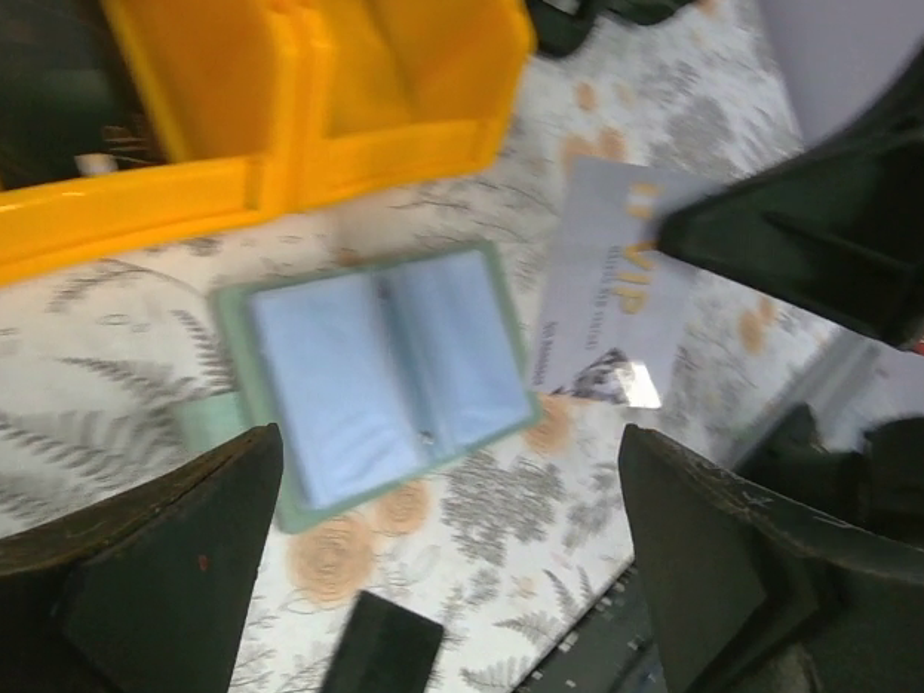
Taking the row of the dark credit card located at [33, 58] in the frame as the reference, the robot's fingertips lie below it.
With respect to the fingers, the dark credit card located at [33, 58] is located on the left.
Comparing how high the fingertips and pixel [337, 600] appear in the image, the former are higher.
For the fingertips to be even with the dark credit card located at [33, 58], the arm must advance 14.7 centimeters.
